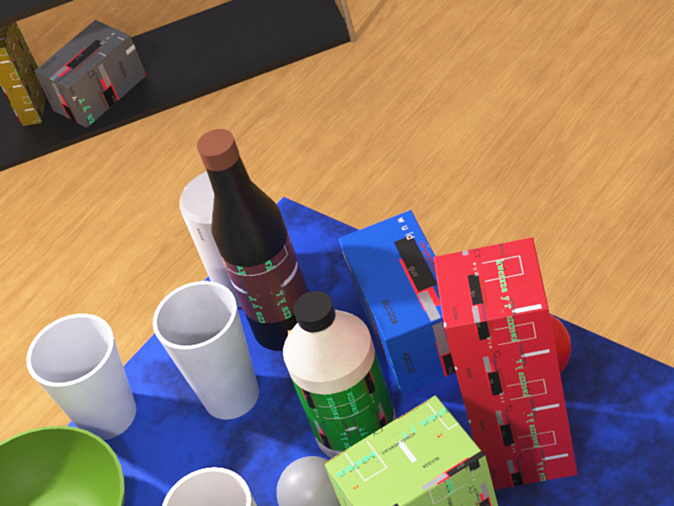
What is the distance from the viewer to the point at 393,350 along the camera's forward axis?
1198mm

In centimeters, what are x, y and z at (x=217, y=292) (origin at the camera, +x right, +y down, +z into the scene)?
(-9.9, 3.2, 121.8)

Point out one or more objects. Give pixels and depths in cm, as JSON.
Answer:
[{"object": "box", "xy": [506, 361], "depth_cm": 104.0}, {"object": "cup", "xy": [213, 359], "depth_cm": 119.1}]

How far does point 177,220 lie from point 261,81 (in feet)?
1.060

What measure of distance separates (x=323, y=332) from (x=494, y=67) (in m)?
1.346

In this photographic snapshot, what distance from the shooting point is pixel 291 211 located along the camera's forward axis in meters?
1.413

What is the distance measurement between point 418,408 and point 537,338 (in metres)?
0.097

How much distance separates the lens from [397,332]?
118.9cm

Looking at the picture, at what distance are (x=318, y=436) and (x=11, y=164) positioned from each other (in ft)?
4.650

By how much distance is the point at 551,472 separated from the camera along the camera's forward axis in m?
1.147

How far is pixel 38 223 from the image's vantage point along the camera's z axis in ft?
7.788

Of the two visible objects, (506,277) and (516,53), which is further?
(516,53)

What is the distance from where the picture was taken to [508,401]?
3.529 ft

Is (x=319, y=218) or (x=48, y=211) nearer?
(x=319, y=218)

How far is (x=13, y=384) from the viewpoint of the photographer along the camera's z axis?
7.072ft

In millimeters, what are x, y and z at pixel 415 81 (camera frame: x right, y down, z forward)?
(129, -281, 2404)

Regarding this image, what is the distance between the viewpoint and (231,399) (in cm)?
124.0

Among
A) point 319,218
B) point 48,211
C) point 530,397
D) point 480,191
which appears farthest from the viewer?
point 48,211
